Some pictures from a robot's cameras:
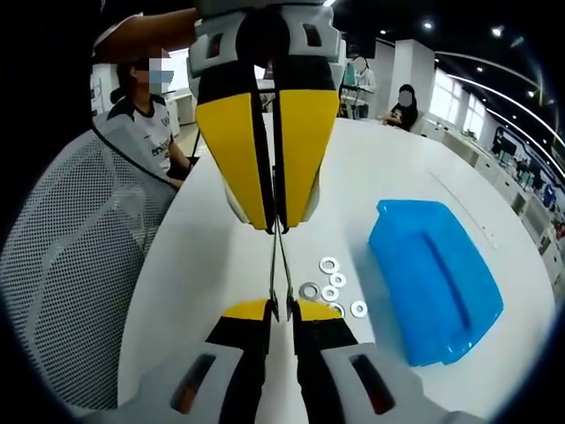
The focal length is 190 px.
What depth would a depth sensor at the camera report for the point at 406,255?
About 129 millimeters
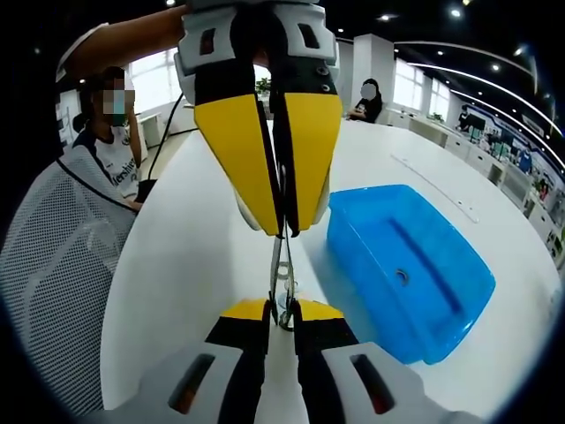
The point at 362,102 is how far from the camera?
About 1922 millimeters
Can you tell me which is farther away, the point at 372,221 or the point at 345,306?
The point at 372,221
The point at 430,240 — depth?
About 162 millimeters
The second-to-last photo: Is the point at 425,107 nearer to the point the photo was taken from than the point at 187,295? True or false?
False
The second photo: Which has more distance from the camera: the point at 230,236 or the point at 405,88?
The point at 405,88
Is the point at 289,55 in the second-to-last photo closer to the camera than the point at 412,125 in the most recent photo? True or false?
True
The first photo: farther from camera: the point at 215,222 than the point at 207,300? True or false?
True
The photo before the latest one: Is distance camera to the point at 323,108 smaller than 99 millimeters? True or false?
True
